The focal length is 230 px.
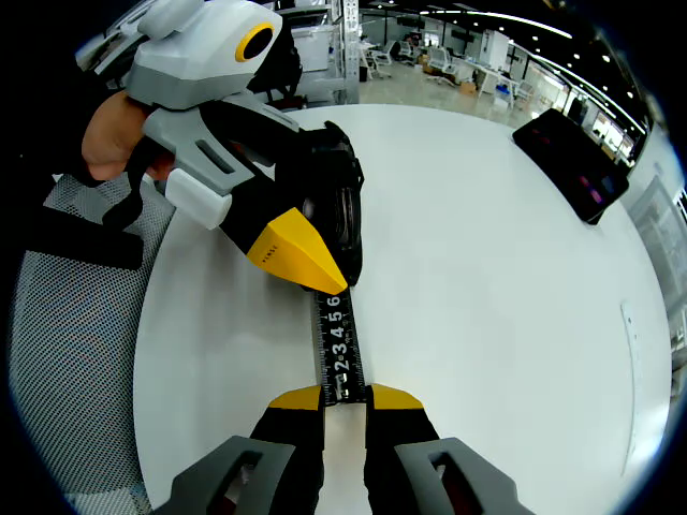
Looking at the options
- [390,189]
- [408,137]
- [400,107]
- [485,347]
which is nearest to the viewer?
[485,347]

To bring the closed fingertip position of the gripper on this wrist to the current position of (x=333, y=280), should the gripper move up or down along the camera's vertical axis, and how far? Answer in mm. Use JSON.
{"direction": "up", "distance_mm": 58}

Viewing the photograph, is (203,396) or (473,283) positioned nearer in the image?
(203,396)

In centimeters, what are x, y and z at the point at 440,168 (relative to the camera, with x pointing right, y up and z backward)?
(11.1, 12.3, -23.3)

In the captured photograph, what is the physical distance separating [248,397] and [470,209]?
0.831ft

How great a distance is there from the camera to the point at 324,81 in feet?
2.310

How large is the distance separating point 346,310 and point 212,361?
108mm

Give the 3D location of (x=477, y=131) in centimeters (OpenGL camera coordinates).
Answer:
(23.5, 25.5, -30.1)

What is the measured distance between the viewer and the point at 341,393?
0.341 ft

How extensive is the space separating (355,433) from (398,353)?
6.0cm

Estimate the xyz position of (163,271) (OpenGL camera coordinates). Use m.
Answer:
(-0.185, 0.001, -0.177)

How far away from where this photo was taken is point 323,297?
129 mm

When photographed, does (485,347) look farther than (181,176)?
Yes

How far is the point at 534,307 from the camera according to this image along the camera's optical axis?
0.148 meters

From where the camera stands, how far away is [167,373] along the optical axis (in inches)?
5.03

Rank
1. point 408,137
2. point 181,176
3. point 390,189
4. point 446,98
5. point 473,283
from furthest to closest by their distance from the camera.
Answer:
point 446,98, point 408,137, point 390,189, point 473,283, point 181,176

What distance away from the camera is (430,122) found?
30.5cm

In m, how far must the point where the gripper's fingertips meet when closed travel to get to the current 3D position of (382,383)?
0.021

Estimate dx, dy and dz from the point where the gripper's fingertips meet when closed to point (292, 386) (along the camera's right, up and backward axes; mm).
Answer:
(-39, -11, -5)

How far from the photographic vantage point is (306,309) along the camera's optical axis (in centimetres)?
15.7

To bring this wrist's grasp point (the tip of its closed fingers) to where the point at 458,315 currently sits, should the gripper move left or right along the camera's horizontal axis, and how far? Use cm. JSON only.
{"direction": "right", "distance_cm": 7.8}

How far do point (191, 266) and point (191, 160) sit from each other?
5.43 inches

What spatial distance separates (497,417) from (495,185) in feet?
0.826

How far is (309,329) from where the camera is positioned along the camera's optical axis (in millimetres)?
150

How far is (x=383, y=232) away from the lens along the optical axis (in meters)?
0.188

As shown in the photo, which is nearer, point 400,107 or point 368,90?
point 400,107

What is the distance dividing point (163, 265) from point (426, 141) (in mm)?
361
